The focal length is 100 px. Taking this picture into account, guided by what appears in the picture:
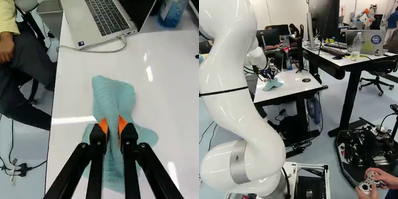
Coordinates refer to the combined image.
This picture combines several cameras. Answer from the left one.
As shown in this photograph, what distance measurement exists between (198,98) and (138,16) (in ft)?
1.062

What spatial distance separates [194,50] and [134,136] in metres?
0.380

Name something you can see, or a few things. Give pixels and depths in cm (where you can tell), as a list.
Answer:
- white desk (187, 119): 22.0 cm
- crumpled green cloth towel (121, 97)
- silver laptop (75, 20): 38.6 cm

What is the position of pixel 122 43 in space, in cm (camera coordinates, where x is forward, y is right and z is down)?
(33.4, 7.9, -18.9)

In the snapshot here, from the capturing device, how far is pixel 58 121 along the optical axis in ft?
0.869

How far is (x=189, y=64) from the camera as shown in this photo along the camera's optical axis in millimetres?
275

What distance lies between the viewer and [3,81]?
0.624 m

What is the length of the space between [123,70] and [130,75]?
1.10 inches

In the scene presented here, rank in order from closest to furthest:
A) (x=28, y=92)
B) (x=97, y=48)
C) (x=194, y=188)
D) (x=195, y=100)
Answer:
(x=194, y=188) → (x=195, y=100) → (x=97, y=48) → (x=28, y=92)

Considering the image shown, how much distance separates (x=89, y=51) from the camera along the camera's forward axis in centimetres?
33.6

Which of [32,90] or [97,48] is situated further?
[32,90]

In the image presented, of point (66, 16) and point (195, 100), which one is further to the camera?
point (66, 16)

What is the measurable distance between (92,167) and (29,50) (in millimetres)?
762

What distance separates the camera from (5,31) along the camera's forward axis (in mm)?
596

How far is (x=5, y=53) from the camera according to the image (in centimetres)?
60.6

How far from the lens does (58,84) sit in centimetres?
30.4

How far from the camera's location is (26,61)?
64.0 cm

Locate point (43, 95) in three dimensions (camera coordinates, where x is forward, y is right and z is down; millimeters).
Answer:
(1244, -639, -43)
